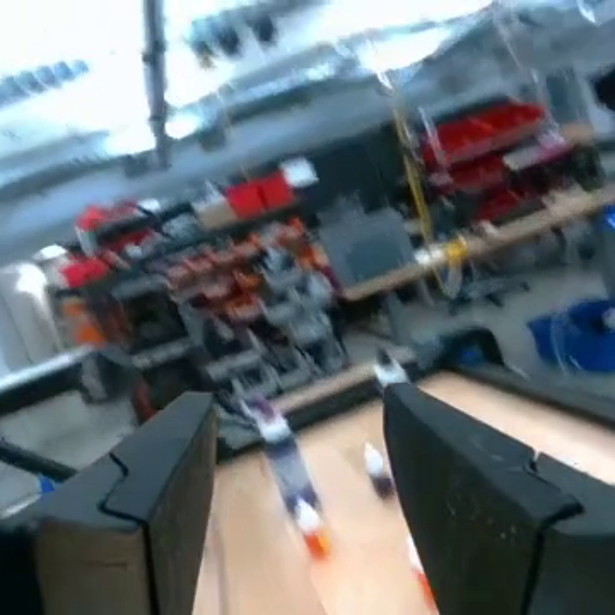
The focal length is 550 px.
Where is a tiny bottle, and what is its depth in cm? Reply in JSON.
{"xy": [308, 521], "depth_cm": 46.9}
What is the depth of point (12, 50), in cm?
356.8
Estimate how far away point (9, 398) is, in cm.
358.4
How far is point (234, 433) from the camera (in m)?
0.778
